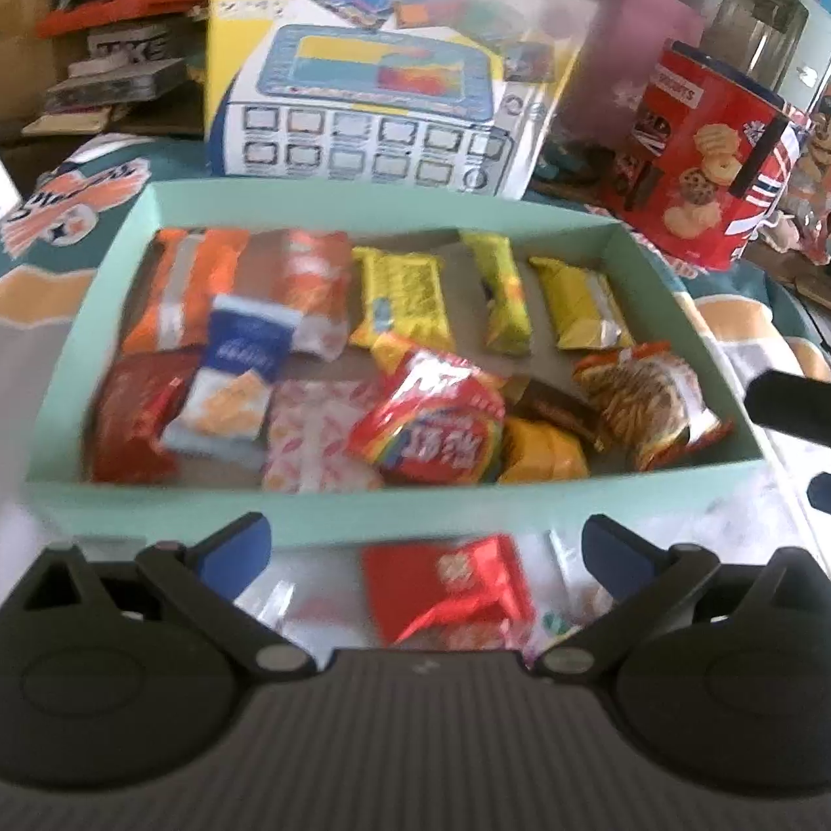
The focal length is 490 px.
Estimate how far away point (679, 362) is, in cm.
26.8
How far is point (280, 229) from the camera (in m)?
0.34
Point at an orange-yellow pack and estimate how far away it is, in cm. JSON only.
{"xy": [541, 450], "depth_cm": 24.0}
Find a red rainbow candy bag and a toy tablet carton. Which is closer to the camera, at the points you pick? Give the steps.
Red rainbow candy bag: at (432, 430), depth: about 24.1 cm
Toy tablet carton: at (379, 88), depth: about 35.2 cm
Comparison: 24.1 < 35.2
Closer: red rainbow candy bag
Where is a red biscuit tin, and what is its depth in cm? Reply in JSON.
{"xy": [714, 169], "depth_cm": 38.3}
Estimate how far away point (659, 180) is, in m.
0.43
